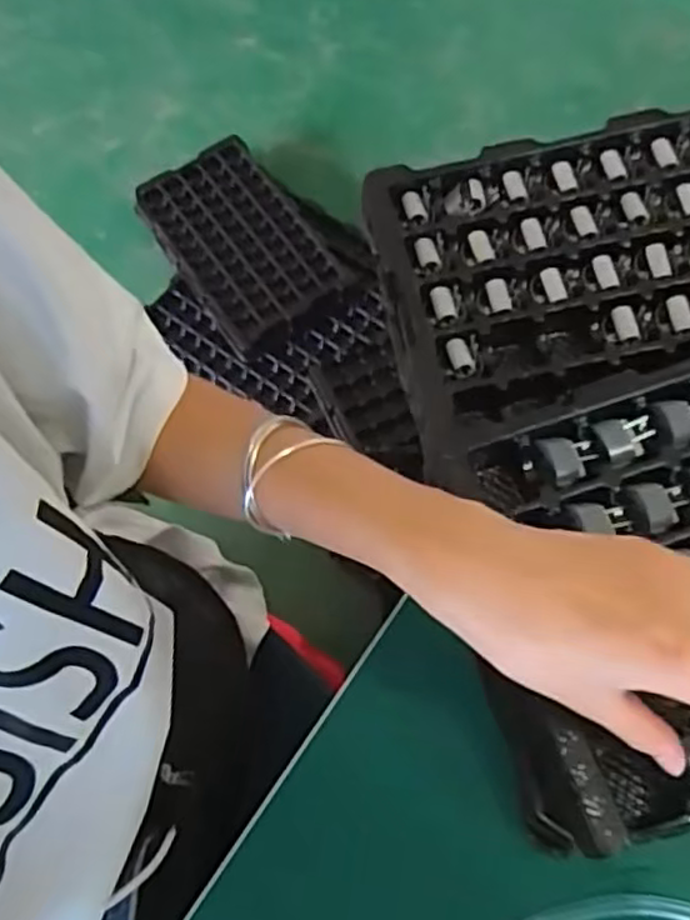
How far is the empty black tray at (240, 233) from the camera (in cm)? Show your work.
Edge pixels: (207, 148), (322, 312)
Actual size ~ 33.3 cm
Apparent size = sqrt((322 - 207)**2 + (312 - 148)**2) = 200 px
Focal length ~ 810 px
Distance = focal length * actual size / apparent size = 810 * 33.3 / 200 = 134.9 cm
